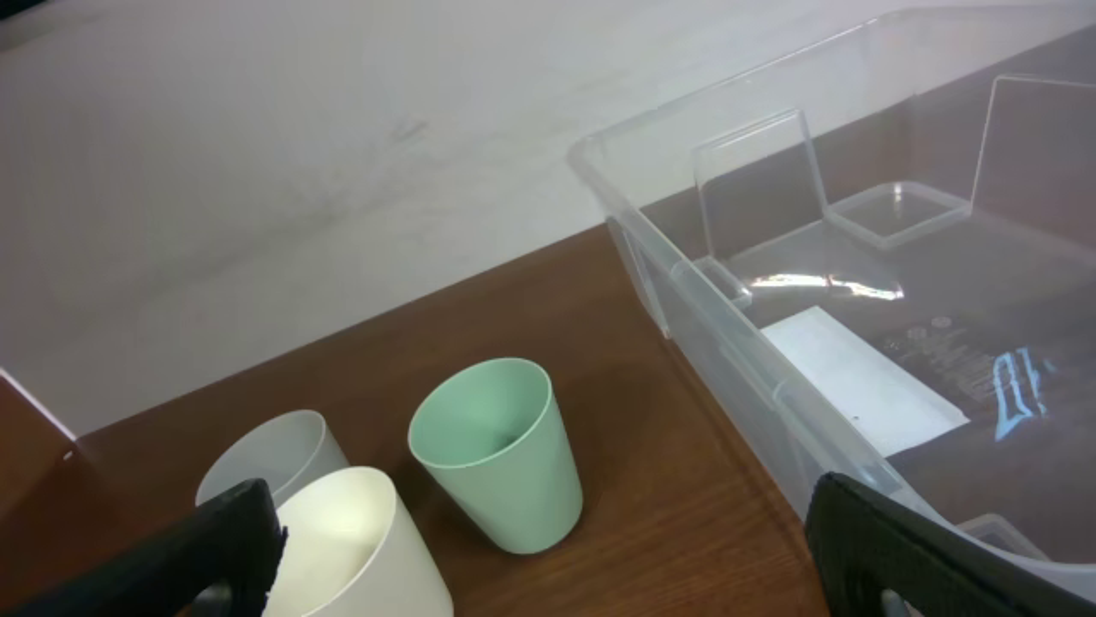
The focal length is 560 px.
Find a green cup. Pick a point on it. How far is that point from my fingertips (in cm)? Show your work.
Where the fingertips would meet: pixel (544, 507), depth ~ 9.5 cm
Green cup: pixel (511, 487), depth ~ 25.7 cm
Forward = object depth - fingertip depth = 25.7 - 9.5 = 16.2 cm
Right of the fingertips ~ -1.7 cm
Down from the fingertips ~ 4.8 cm
Distance = sqrt(forward**2 + right**2 + down**2) = sqrt(16.2**2 + (-1.7)**2 + 4.8**2) = 17.0 cm
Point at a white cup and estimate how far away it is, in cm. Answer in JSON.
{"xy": [336, 559], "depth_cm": 28.3}
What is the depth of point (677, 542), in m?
0.27
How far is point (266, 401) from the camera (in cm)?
55.9
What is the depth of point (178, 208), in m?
0.56
